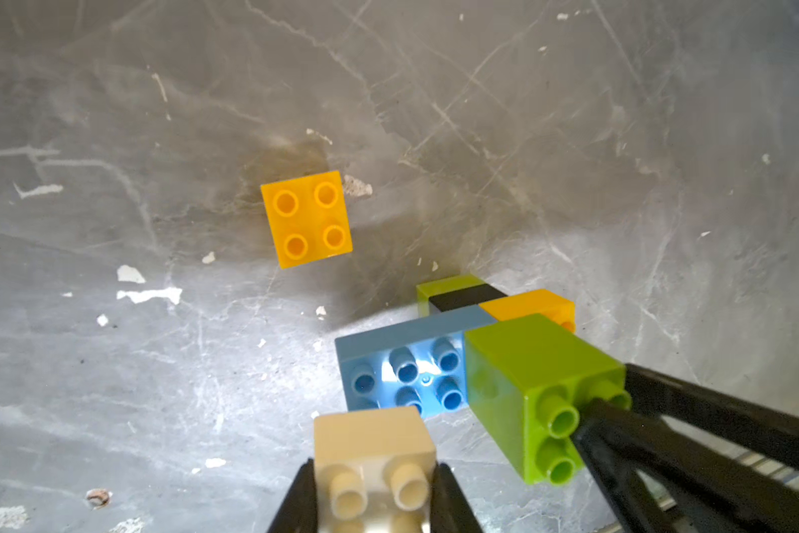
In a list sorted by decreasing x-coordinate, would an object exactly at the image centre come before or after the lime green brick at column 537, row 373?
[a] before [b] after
b
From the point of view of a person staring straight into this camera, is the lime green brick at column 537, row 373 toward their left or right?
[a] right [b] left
b
